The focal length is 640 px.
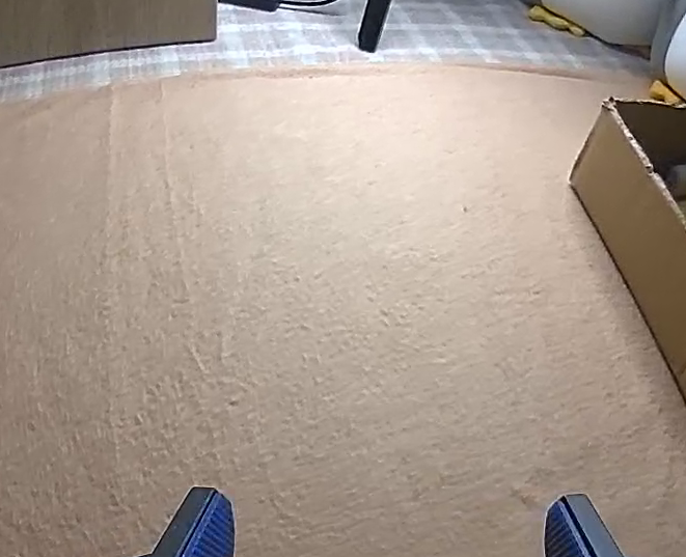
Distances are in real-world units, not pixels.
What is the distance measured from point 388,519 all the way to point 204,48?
35.5cm

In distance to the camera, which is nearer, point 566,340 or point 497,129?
point 566,340

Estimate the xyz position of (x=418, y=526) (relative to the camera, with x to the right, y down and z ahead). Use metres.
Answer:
(0.029, 0.098, 0.238)

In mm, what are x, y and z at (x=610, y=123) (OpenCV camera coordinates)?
(150, -90, 334)

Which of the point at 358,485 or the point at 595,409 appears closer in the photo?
the point at 358,485

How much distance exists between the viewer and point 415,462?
256 millimetres

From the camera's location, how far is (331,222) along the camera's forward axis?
1.110 feet

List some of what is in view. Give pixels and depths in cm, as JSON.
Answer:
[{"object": "tan blanket", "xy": [76, 300], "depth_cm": 28.6}]

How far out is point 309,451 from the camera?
0.254m

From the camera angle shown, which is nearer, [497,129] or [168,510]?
[168,510]

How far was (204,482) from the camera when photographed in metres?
0.239

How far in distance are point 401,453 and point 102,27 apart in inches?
14.25

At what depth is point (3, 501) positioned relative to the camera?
8.65 inches

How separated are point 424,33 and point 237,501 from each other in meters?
0.405

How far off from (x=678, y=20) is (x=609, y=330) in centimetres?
30.9

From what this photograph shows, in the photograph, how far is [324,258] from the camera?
1.054 feet

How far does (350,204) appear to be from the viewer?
1.146 ft

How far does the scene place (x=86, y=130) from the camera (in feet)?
1.200
